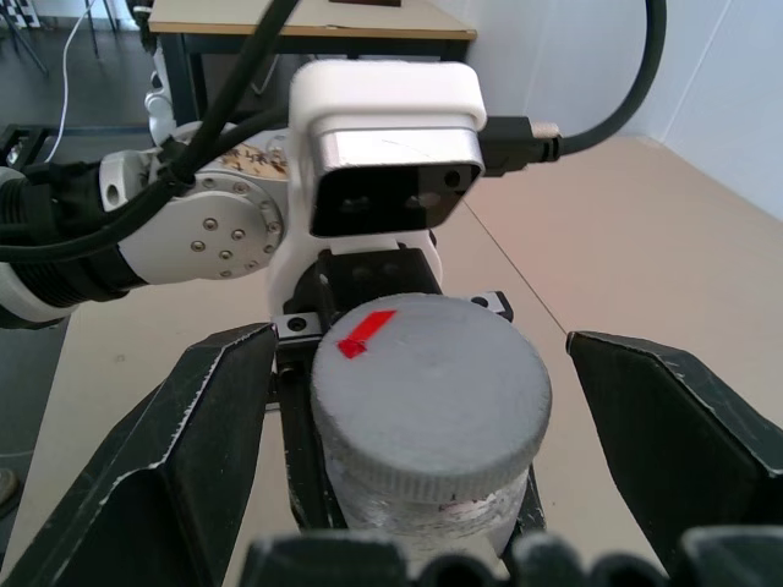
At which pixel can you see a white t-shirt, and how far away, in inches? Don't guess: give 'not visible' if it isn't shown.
not visible

At which pixel can you see the lid, and how far away, in inches? Don't guess: give 'not visible' if it isn't shown.
428,398, 3.5 inches

